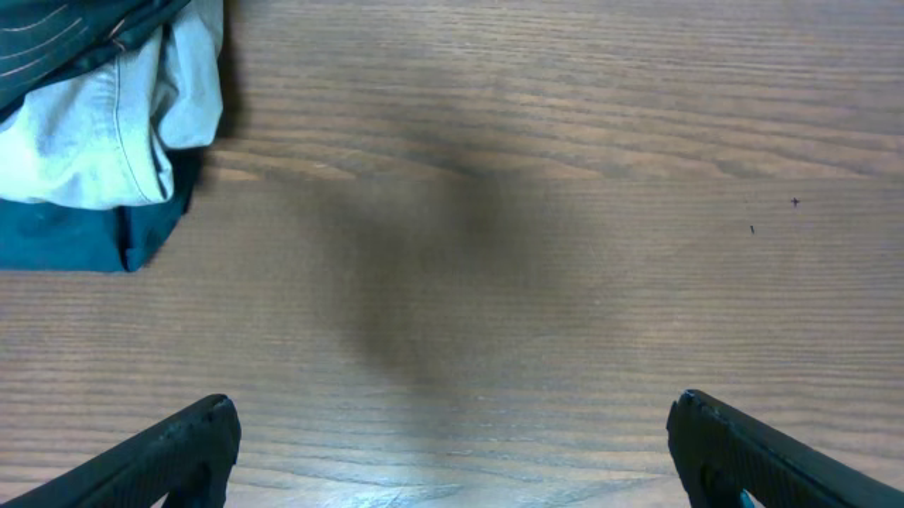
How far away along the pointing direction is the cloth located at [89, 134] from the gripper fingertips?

157 mm

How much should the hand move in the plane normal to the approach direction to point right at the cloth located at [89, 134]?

left 181 mm, up 27 mm

